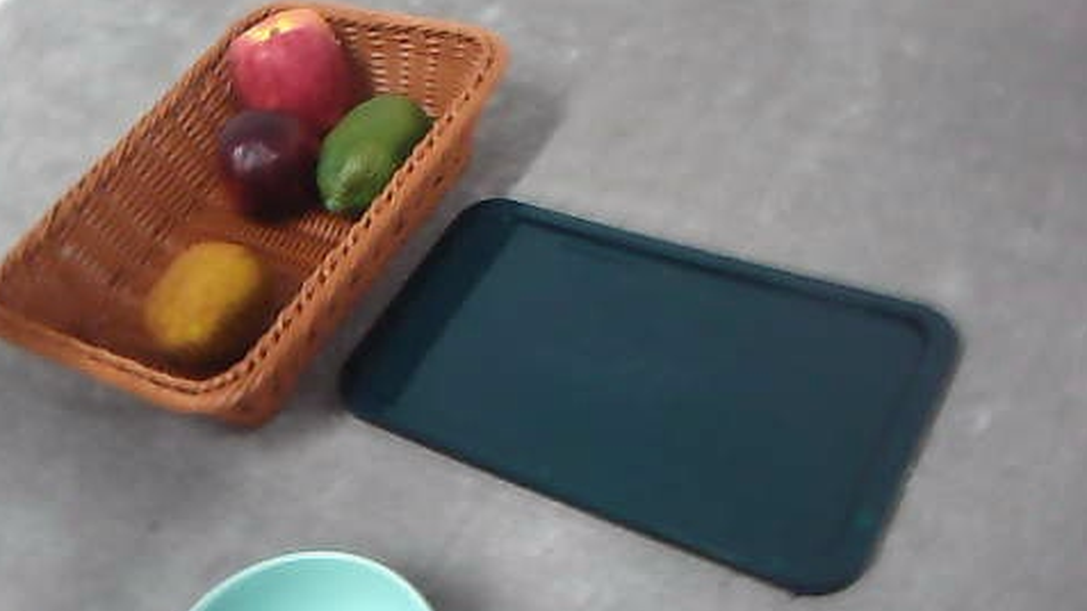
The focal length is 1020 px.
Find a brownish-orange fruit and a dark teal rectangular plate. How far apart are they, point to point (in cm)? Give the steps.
Brownish-orange fruit: at (210, 299), depth ≈ 50.2 cm
Dark teal rectangular plate: at (657, 384), depth ≈ 49.2 cm
Gap across the image ≈ 22.0 cm
Depth gap = 50.2 - 49.2 = 1.0 cm
Total distance = √(gap across the image² + depth gap²) = √(22.0² + 1.0²) = 22.0 cm
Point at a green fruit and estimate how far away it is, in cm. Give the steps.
Pixel: (370, 149)
Edge pixels: (322, 200), (409, 100)
Apparent size = √((409 - 322)² + (200 - 100)²) = 133 px
Actual size ≈ 7.4 cm
Distance = focal length · actual size / apparent size = 1020 · 7.4 / 133 = 56.8 cm
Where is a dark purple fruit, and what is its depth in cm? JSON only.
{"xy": [265, 158], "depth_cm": 56.7}
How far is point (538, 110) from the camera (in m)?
0.636
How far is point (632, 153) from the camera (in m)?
0.595
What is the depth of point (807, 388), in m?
0.473
